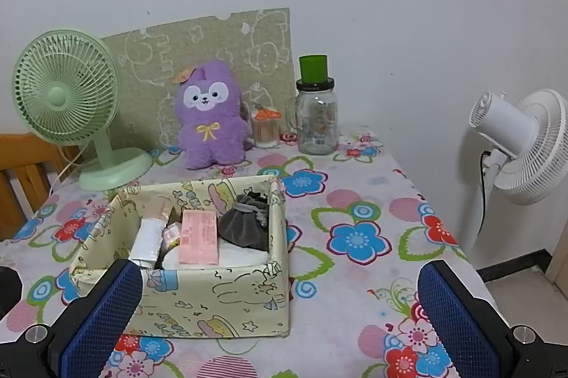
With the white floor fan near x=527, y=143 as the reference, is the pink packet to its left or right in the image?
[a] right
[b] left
b
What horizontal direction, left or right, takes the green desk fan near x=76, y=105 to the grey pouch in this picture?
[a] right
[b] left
a
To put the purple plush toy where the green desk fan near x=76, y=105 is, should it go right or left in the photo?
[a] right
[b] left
b
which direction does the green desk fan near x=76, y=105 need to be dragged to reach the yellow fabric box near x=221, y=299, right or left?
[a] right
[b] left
a
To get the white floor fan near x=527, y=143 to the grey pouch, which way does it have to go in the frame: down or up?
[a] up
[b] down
b
